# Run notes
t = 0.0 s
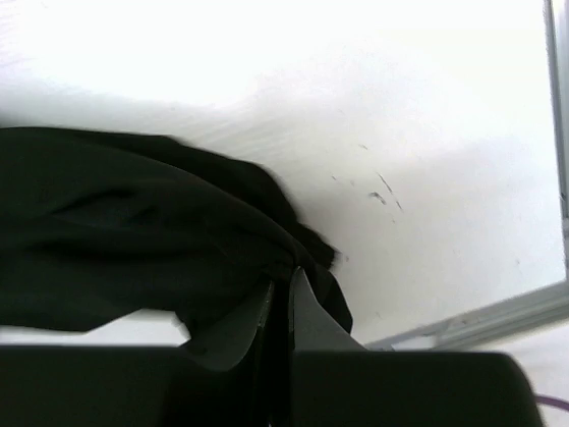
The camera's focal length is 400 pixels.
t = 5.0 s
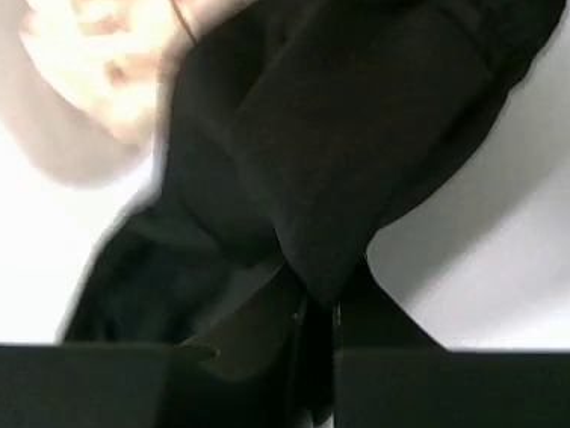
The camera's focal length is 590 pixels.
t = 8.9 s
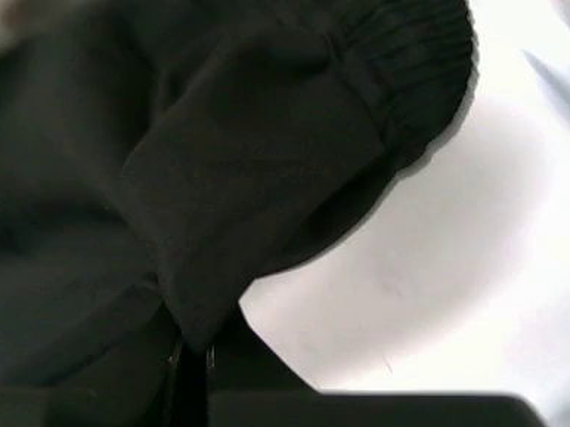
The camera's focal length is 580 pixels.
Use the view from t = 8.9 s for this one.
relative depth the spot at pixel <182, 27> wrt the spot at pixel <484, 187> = -0.165 metres.
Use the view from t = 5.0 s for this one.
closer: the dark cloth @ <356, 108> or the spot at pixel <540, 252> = The dark cloth @ <356, 108>.
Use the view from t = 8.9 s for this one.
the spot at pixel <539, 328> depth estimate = 0.376 metres.
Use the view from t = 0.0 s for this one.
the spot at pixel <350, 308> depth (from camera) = 0.328 metres.
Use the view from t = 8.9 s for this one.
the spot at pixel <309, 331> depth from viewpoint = 0.399 metres.
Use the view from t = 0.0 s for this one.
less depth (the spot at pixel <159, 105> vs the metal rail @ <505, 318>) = The spot at pixel <159, 105>.
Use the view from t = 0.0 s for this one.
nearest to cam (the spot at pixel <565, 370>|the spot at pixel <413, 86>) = The spot at pixel <413, 86>.
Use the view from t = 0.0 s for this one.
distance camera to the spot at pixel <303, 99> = 0.279 metres.
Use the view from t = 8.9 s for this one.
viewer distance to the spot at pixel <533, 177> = 0.369 metres.
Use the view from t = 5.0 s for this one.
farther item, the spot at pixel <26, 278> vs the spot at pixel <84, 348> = The spot at pixel <26, 278>.
